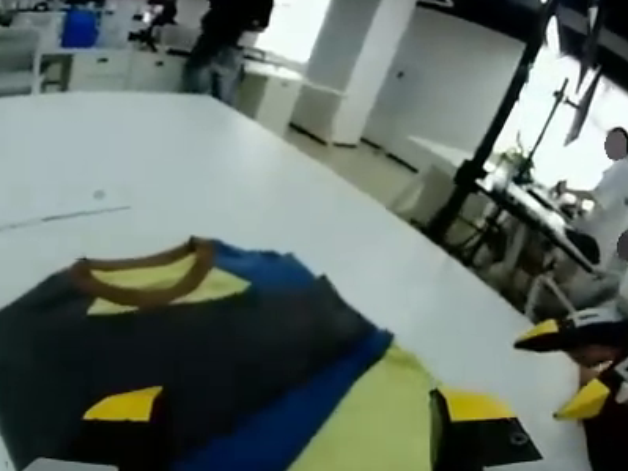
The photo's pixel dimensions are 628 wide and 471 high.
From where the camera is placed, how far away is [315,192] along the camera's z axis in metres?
0.570

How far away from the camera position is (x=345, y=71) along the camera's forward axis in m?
3.818

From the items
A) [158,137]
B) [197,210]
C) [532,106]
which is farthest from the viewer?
[532,106]

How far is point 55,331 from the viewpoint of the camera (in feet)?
0.586

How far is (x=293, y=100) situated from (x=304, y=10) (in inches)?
110.18

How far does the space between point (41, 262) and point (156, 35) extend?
3544 millimetres

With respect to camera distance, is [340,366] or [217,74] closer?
[340,366]

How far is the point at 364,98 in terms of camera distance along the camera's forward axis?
4.156m

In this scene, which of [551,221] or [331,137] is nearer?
[551,221]

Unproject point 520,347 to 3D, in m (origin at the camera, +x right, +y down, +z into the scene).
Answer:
(0.199, 0.103, 0.263)

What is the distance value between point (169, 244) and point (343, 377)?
0.689 ft

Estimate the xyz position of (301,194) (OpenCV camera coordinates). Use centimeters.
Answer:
(-2.0, -6.6, 53.8)

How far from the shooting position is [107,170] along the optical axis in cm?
39.0

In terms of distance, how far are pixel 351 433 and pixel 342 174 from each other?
3.221 metres

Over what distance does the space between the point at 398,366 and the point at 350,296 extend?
9.5 cm

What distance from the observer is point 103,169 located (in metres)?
0.390

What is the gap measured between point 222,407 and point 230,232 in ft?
0.725

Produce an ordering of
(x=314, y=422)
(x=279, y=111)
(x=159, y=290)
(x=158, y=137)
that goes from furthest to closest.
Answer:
(x=279, y=111) > (x=158, y=137) > (x=159, y=290) > (x=314, y=422)

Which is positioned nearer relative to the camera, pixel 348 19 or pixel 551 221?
pixel 551 221

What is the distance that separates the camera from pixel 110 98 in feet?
2.198

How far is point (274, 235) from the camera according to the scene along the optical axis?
15.85 inches

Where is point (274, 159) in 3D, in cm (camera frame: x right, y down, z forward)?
(-7.6, -14.8, 64.0)

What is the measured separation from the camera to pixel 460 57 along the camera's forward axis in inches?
151.93
